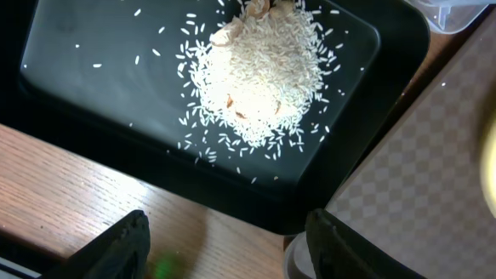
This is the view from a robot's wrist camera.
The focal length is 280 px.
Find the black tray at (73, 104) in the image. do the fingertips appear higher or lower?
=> lower
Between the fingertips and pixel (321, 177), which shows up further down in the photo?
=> the fingertips
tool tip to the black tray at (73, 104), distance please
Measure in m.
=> 0.183 m
